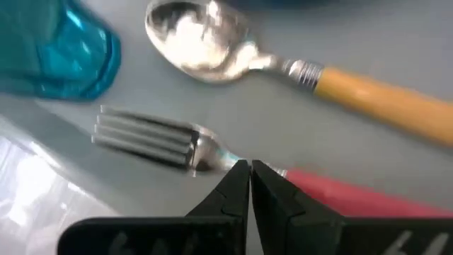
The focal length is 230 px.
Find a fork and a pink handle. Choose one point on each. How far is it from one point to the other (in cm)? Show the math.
Fork: pixel (177, 144), depth: about 12.9 cm
Pink handle: pixel (356, 202), depth: about 10.7 cm
Difference in the image plane: about 9.3 cm
Depth difference = 12.9 - 10.7 = 2.2 cm
Total distance = sqrt(difference in the image plane^2 + depth difference^2) = sqrt(9.3^2 + 2.2^2) = 9.6 cm
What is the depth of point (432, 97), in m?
0.11
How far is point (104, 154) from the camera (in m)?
0.14
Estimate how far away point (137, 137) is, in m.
0.13
